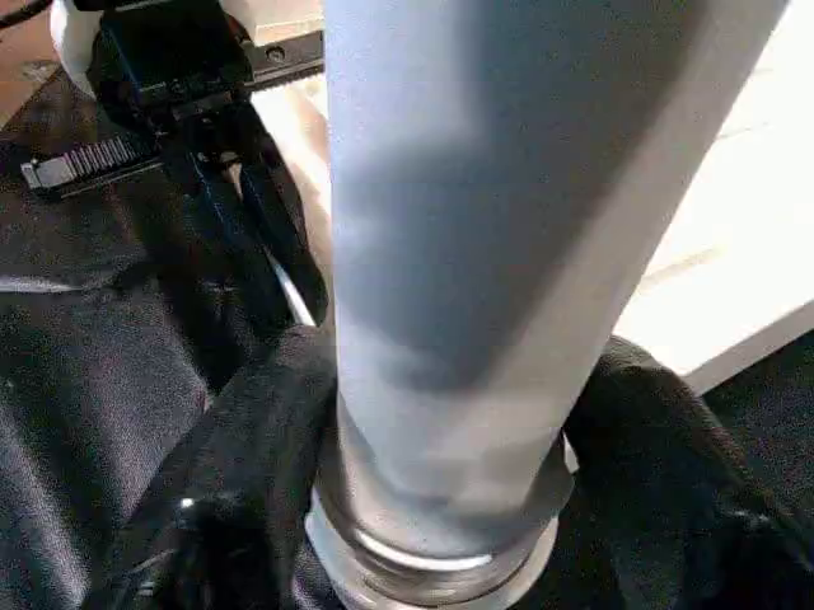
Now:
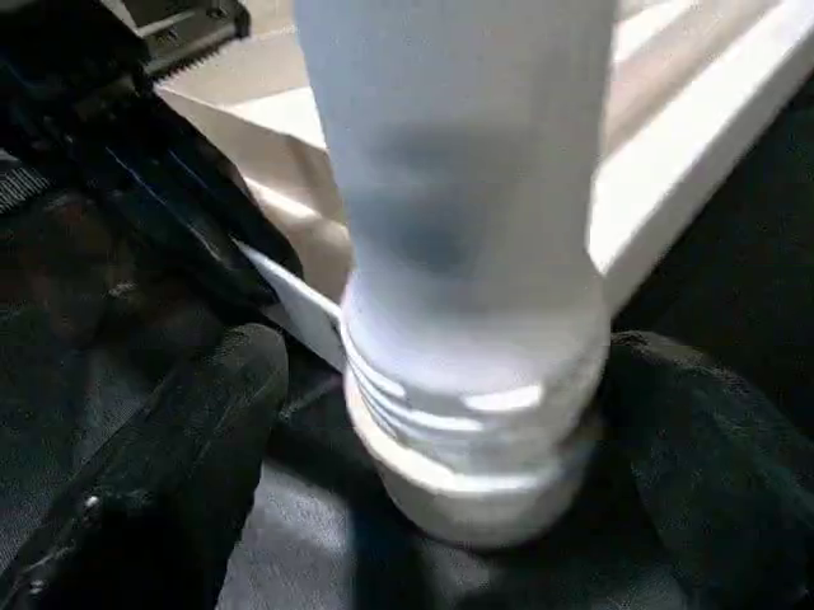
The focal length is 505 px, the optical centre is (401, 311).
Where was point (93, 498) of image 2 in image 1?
on the gripper
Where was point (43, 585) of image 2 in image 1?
on the gripper
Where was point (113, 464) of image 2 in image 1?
on the gripper
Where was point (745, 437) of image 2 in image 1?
on the gripper
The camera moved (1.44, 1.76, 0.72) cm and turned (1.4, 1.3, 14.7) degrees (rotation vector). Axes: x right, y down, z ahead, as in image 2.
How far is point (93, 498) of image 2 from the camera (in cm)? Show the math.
Same point in image 1: it moves with the camera, so can't triangulate
Estimated depth ≈ 5.7 cm
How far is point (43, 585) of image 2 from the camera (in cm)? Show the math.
Same point in image 1: it moves with the camera, so can't triangulate
Estimated depth ≈ 5.2 cm
